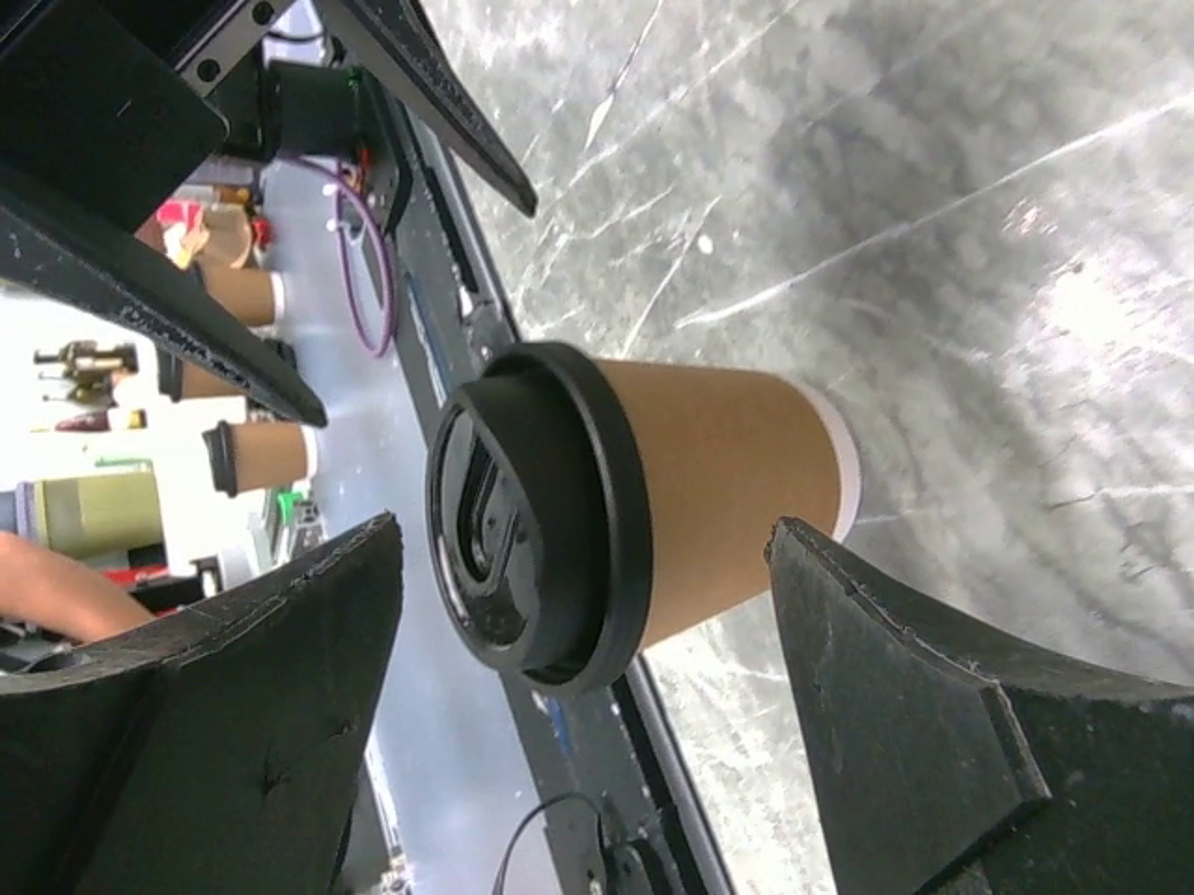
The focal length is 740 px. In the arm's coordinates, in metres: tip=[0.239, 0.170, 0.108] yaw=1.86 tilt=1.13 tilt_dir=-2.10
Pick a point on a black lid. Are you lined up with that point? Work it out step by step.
Black lid: pixel (536, 489)
Where the gripper would land if lowered straight down: (612, 529)
Error right in the picture: about -0.009 m
Error up in the picture: about 0.009 m
Picture right, in the arm's axes = (cos(yaw), sin(yaw)) = (cos(1.86), sin(1.86)) = (-0.285, 0.958)
Picture up, in the arm's axes = (-sin(yaw), cos(yaw)) = (-0.958, -0.285)
Move = error right * picture right + error up * picture up = -0.009 * (-0.285, 0.958) + 0.009 * (-0.958, -0.285) = (-0.006, -0.011) m
New position = tip + move = (0.239, 0.170) + (-0.006, -0.011) = (0.233, 0.159) m
Length of the move = sqrt((-0.006)^2 + (-0.011)^2) = 0.013 m
Lined up (within 0.02 m)? 0.013 < 0.02, so yes
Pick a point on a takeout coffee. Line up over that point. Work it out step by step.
Takeout coffee: pixel (607, 495)
Where the gripper would land if lowered straight down: (612, 529)
Error right in the picture: about 0.000 m
Error up in the picture: about 0.007 m
Picture right, in the arm's axes = (cos(yaw), sin(yaw)) = (cos(1.86), sin(1.86)) = (-0.285, 0.958)
Picture up, in the arm's axes = (-sin(yaw), cos(yaw)) = (-0.958, -0.285)
Move = error right * picture right + error up * picture up = 0.000 * (-0.285, 0.958) + 0.007 * (-0.958, -0.285) = (-0.007, -0.002) m
New position = tip + move = (0.239, 0.170) + (-0.007, -0.002) = (0.232, 0.168) m
Length of the move = sqrt((-0.007)^2 + (-0.002)^2) = 0.007 m
Already lined up (within 0.02 m)? 0.007 < 0.02, so yes
